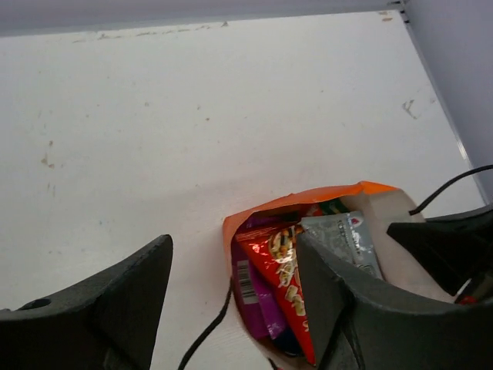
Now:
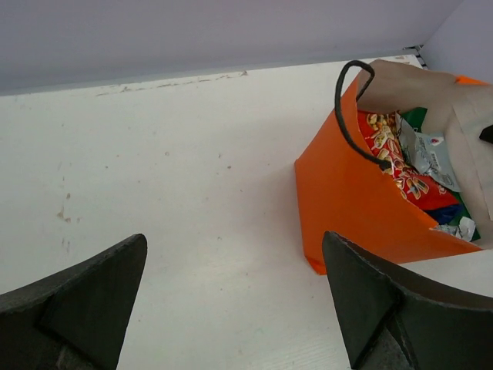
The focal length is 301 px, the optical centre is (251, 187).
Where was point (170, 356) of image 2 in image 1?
hidden
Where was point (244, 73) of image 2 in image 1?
[225, 24]
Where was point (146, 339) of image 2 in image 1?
hidden
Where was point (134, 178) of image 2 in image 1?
[114, 127]
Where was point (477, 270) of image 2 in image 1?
hidden
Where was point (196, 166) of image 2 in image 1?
[175, 117]
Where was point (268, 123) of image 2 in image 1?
[246, 77]
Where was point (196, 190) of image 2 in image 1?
[175, 140]
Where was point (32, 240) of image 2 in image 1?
[19, 184]
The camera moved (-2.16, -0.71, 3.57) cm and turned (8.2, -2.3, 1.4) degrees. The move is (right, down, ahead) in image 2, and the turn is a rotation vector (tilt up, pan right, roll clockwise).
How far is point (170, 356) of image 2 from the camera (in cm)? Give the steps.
Match in image 1: hidden, so can't triangulate
Depth by eye ≈ 39.8 cm
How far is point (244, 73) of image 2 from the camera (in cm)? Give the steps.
Match in image 1: (225, 24)
Lens distortion: small
Corrected for the turn = (225, 24) rotated by (-8.2, 2.3, -1.4) degrees = (235, 77)
Disparity in x = 235 - 244 = -9 px, too small to triangulate
Depth by eye ≈ 61.1 cm
